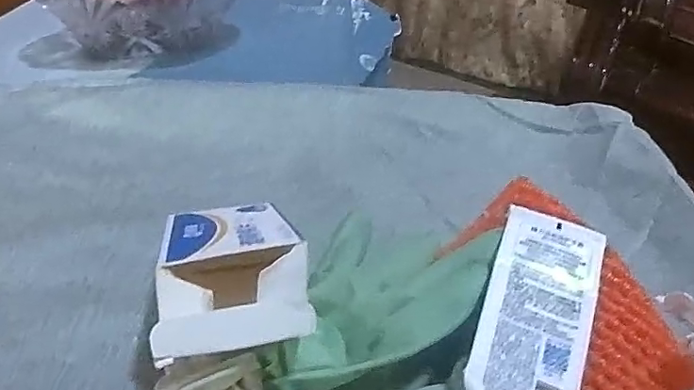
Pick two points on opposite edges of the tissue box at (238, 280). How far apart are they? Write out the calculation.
Actual size ≈ 5.3 cm
Edges: (156, 291), (307, 272)
Size in the image = √((307 − 156)² + (291 − 272)²) = 152 px
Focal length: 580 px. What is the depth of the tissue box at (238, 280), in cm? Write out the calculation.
Depth = focal length × actual size / size in the image = 580 × 5.3 / 152 = 20.2 cm
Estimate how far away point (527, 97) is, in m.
1.917
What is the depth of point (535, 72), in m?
1.929
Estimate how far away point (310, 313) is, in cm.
18.9
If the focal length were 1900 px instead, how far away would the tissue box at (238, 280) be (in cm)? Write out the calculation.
Depth = focal length × actual size / size in the image = 1900 × 5.3 / 152 = 66.2 cm
